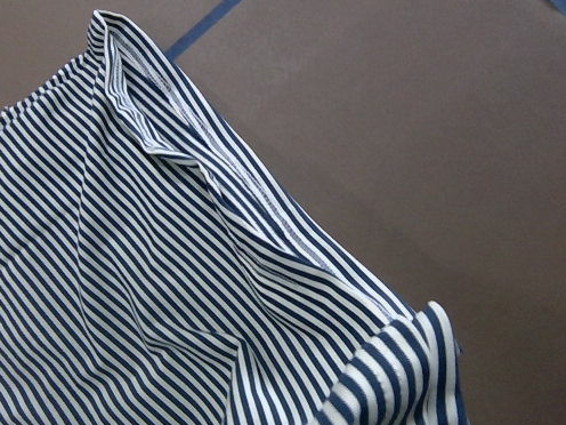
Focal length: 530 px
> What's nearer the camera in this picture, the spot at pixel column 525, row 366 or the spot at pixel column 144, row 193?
the spot at pixel column 525, row 366
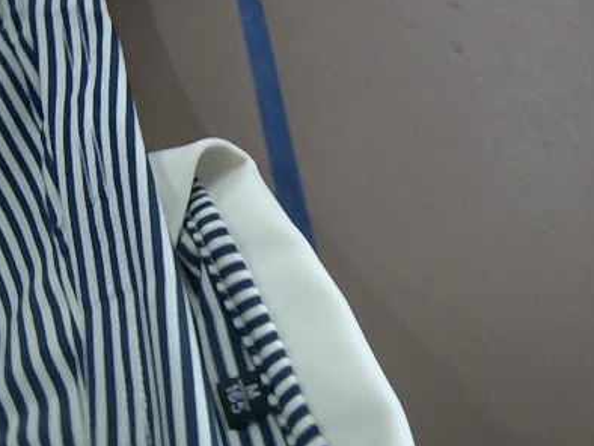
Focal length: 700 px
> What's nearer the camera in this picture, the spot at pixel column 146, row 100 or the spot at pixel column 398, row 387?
the spot at pixel column 398, row 387
